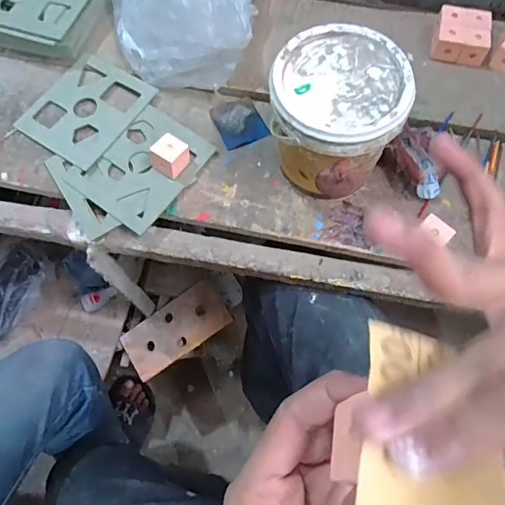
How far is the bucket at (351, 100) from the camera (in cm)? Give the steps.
Endpoints: (341, 23), (341, 198)
Real span ≈ 17.7 cm
Span in pixels = 198 − 23 = 175 px
Focal length ≈ 440 px
Depth = focal length × real span ÷ span in pixels = 440 × 17.7 ÷ 175 = 44.5 cm
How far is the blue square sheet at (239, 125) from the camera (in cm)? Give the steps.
Endpoints: (228, 101), (249, 144)
Real span ≈ 5.7 cm
Span in pixels = √((249 − 228)² + (144 − 101)²) = 48 px
Depth = focal length × real span ÷ span in pixels = 440 × 5.7 ÷ 48 = 52.2 cm
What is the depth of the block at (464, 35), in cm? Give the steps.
Endpoints: (434, 31), (491, 40)
Real span ≈ 7.3 cm
Span in pixels = √((491 − 434)² + (40 − 31)²) = 58 px
Depth = focal length × real span ÷ span in pixels = 440 × 7.3 ÷ 58 = 55.4 cm
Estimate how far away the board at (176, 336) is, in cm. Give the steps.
Endpoints: (130, 362), (222, 297)
Real span ≈ 19.3 cm
Span in pixels = √((222 − 130)² + (362 − 297)²) = 113 px
Depth = focal length × real span ÷ span in pixels = 440 × 19.3 ÷ 113 = 75.2 cm
